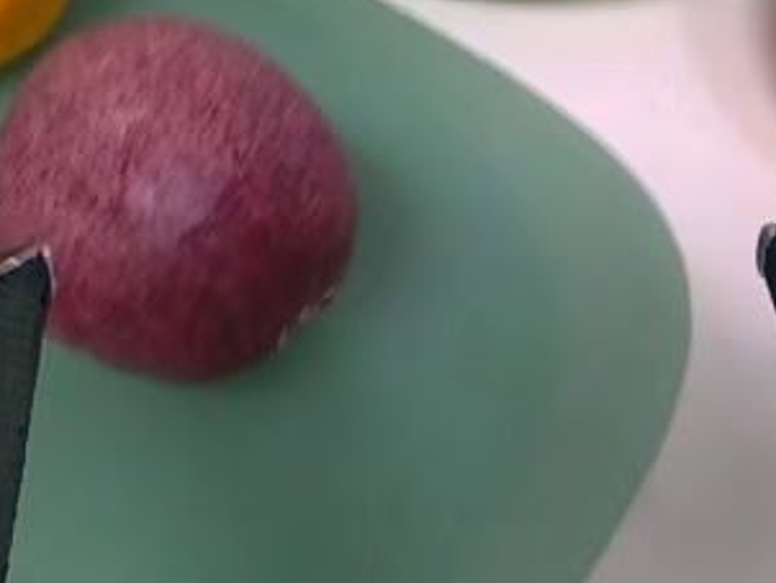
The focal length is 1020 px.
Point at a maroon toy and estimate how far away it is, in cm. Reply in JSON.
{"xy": [173, 196], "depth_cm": 14.9}
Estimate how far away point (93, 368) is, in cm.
18.5
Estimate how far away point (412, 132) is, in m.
0.22
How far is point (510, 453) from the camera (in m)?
0.17
